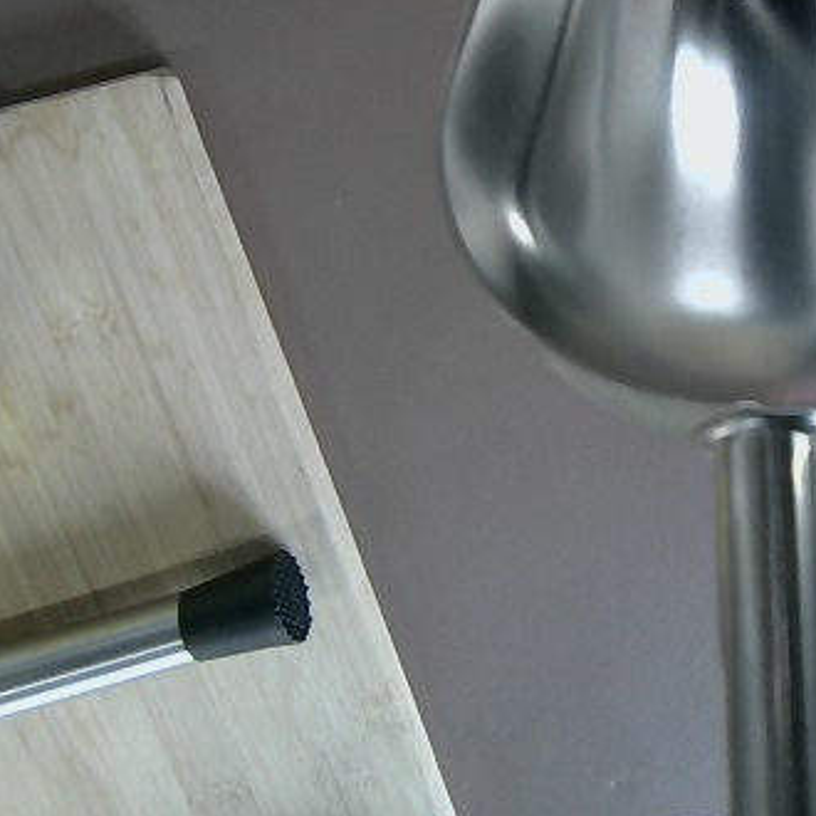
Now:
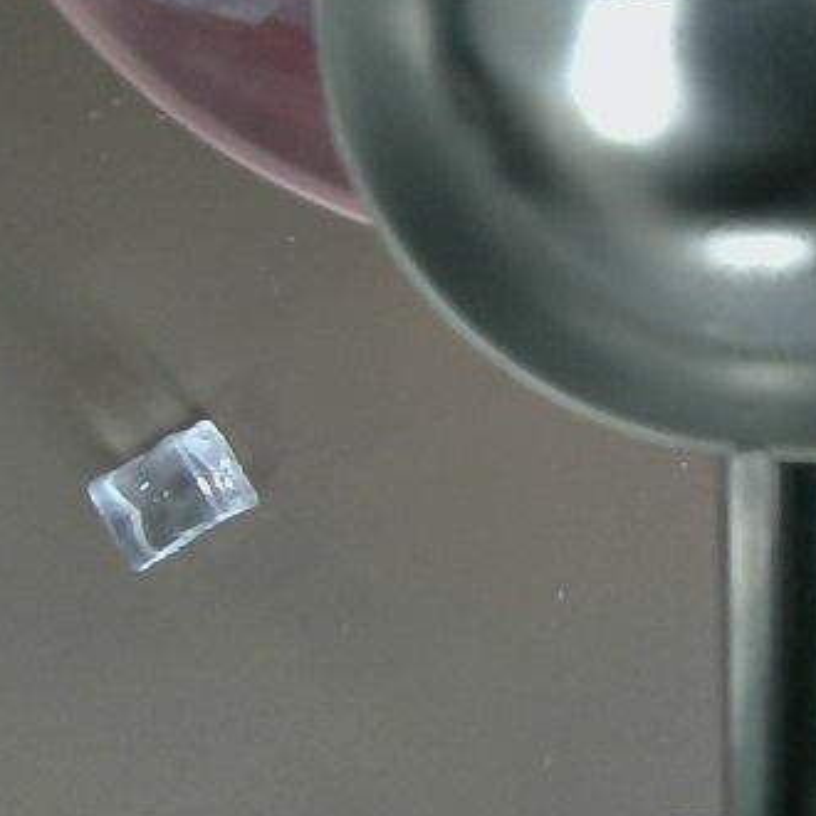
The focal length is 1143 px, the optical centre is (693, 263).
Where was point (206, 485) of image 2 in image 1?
out of view
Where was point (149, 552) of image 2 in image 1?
out of view
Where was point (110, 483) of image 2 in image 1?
out of view
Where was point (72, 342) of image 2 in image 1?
out of view
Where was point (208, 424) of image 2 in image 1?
out of view
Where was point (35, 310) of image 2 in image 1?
out of view
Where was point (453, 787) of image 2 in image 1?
out of view
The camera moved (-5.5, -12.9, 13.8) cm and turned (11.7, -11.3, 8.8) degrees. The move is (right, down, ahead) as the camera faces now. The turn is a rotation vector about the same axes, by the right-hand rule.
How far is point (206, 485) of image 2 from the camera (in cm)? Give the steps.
Match in image 1: out of view, so can't triangulate
Estimated depth ≈ 25.6 cm
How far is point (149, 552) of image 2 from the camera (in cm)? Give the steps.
Match in image 1: out of view, so can't triangulate
Estimated depth ≈ 25.7 cm
